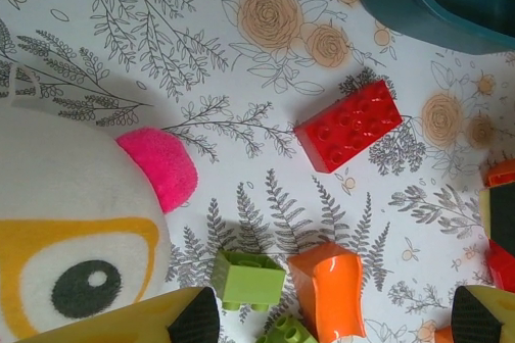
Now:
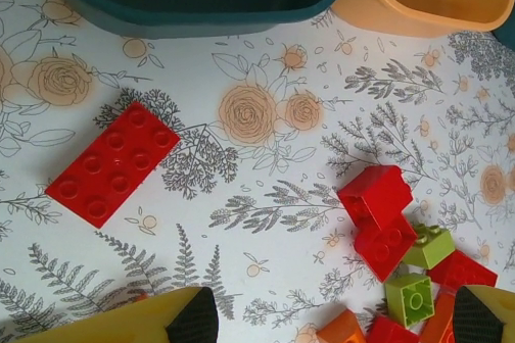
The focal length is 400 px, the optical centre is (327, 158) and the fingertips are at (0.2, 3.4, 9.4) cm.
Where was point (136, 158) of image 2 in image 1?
[372, 126]
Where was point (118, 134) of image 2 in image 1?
[366, 102]
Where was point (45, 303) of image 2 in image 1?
[263, 221]
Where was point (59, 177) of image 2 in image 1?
[308, 121]
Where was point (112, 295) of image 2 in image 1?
[307, 234]
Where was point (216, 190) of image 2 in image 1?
[402, 175]
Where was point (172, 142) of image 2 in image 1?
[396, 122]
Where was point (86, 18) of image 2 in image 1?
[362, 2]
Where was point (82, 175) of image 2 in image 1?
[334, 125]
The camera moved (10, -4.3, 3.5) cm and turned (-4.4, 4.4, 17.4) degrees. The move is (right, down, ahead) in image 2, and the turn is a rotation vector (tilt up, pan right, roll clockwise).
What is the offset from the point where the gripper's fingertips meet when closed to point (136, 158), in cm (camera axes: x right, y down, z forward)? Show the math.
Match in image 1: (372, 126)
Lens distortion: small
Corrected for the turn = (372, 126) rotated by (4.4, -4.4, -17.4) degrees = (326, 88)
Disparity in x = 326 − 136 = 190 px
Pixels from centre = 326 − 327 = -1 px
Depth = (focal length × move right − pixels from centre × move ahead) / disparity = (400 × 10 − (-1) × 3.5) / 190 = (4000 − (-3.5)) / 190 = 4003.5 / 190 = 21.1 cm
Right of the camera = (x − centre x) × depth / focal length = (136 − 327) × 21.1 / 400 = -10.1 cm
Down from the camera = (y − centre y) × depth / focal length = (158 − 158) × 21.1 / 400 = 0.0 cm
From the fingertips = (right, down, depth) − fingertips = (-10.1, 0.0, 21.1) − (0.2, 3.4, 9.4) = (-10.3, -3.4, 11.7) cm
Between the fingers? no
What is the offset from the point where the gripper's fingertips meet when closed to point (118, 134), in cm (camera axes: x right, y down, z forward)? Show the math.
Match in image 1: (366, 102)
Lens distortion: small
Corrected for the turn = (366, 102) rotated by (4.4, -4.4, -17.4) degrees = (313, 66)
Disparity in x = 313 − 118 = 195 px
Pixels from centre = 313 − 327 = -14 px
Depth = (focal length × move right − pixels from centre × move ahead) / disparity = (400 × 10 − (-14) × 3.5) / 195 = (4000 − (-49)) / 195 = 4049 / 195 = 20.8 cm
Right of the camera = (x − centre x) × depth / focal length = (118 − 327) × 20.8 / 400 = -10.9 cm
Down from the camera = (y − centre y) × depth / focal length = (134 − 158) × 20.8 / 400 = -1.2 cm
From the fingertips = (right, down, depth) − fingertips = (-10.9, -1.2, 20.8) − (0.2, 3.4, 9.4) = (-11.1, -4.6, 11.4) cm
Between the fingers? no
